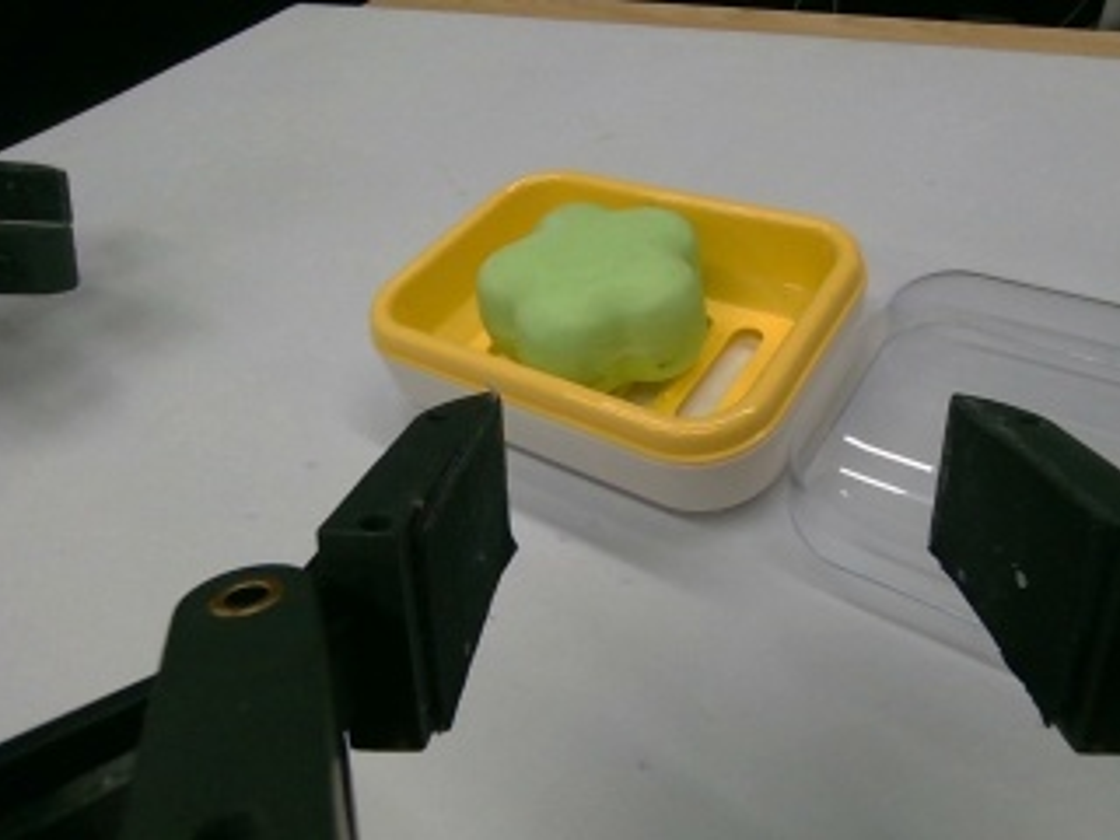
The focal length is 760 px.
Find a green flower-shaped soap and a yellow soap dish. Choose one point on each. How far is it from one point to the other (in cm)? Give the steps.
Green flower-shaped soap: at (593, 288), depth ≈ 19.6 cm
Yellow soap dish: at (446, 288), depth ≈ 24.1 cm
Difference in the image plane ≈ 5.1 cm
Depth difference = 24.1 - 19.6 = 4.5 cm
Total distance = √(difference in the image plane² + depth difference²) = √(5.1² + 4.5²) = 6.8 cm
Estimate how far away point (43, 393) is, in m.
0.282
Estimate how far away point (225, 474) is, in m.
0.238
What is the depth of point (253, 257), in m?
0.326
